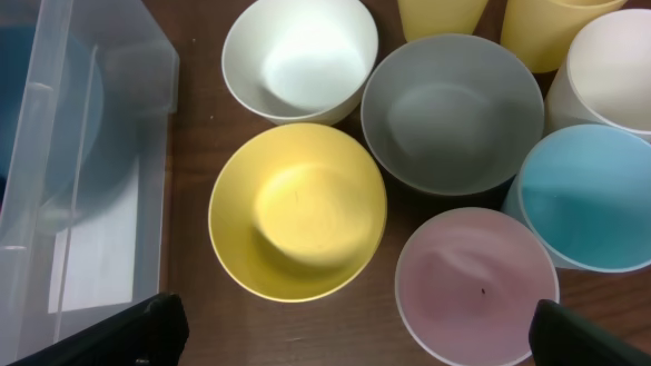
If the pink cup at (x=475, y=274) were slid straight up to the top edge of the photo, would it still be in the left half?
No
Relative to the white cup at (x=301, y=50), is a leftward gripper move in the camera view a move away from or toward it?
Toward
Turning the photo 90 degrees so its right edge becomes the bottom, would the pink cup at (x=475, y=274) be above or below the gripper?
Below
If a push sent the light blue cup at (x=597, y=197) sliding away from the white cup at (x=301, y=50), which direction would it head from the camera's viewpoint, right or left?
Right
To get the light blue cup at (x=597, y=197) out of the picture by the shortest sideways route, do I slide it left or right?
Right
